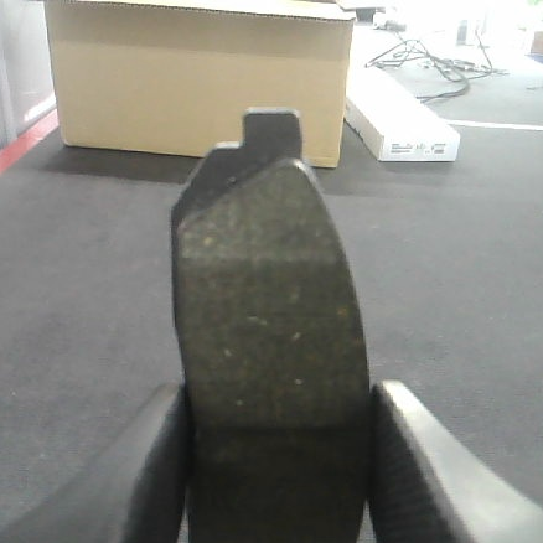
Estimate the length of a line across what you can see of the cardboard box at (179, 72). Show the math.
True span: about 44.8 cm
Endpoints: (52, 63), (346, 86)
Span in the image = sqrt((346 - 52)^2 + (86 - 63)^2) = 295 px
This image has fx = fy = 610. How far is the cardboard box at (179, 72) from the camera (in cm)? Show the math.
Depth = focal length * true span / span in the image = 610 * 44.8 / 295 = 92.6 cm
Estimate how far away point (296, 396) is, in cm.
11.3
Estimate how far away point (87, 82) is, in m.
0.95
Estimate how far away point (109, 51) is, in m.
0.92
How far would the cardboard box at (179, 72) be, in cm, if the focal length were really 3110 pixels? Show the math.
Depth = focal length * true span / span in the image = 3110 * 44.8 / 295 = 472.3 cm
